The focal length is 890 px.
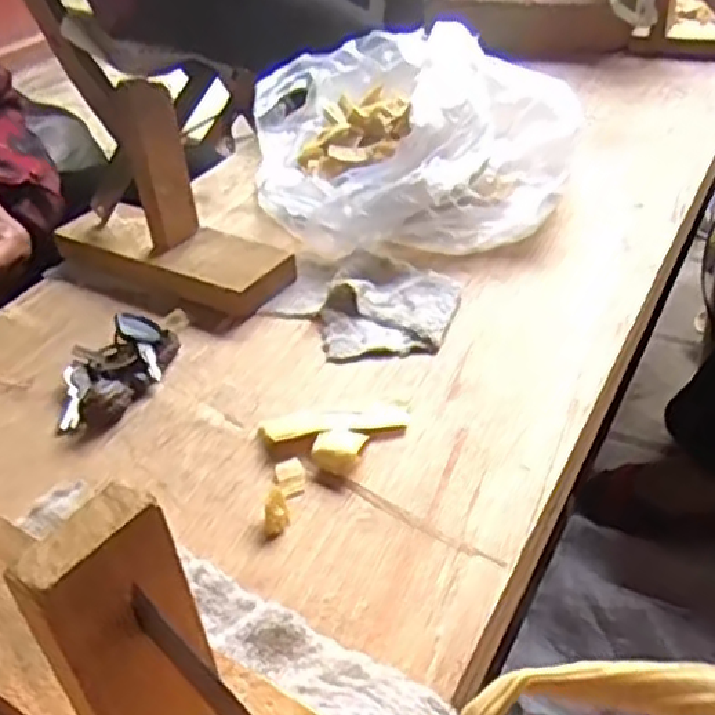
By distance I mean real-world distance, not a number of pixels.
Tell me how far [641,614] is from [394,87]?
0.553m

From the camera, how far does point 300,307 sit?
1.909ft

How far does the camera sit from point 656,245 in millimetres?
616

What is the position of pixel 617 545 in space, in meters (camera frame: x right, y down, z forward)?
(0.289, 0.209, 0.977)

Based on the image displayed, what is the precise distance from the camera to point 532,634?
0.914 meters

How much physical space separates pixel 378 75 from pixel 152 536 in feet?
2.159

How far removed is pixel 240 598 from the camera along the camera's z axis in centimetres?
37.6

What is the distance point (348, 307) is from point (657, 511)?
0.590 metres

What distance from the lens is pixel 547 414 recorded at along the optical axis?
18.70 inches

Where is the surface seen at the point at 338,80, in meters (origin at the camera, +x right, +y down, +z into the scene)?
(-0.017, -0.255, 0.830)

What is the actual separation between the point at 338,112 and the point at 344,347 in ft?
1.144

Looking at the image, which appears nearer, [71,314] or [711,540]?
[71,314]

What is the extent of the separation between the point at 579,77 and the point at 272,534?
0.685 metres

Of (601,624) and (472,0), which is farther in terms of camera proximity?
(472,0)

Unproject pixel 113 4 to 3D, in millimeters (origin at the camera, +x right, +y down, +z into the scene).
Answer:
(-357, -516, 1327)

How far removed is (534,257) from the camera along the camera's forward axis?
0.620 m

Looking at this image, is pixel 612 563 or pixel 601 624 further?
pixel 612 563

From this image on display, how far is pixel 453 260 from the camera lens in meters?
0.619

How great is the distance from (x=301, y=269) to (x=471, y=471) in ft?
0.789

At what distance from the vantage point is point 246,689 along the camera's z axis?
31.7 cm

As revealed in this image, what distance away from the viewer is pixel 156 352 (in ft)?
1.755

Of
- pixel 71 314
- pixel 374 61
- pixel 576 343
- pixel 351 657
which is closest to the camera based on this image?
pixel 351 657

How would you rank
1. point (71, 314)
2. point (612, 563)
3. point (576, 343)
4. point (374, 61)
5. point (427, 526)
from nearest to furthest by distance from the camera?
point (427, 526) < point (576, 343) < point (71, 314) < point (374, 61) < point (612, 563)
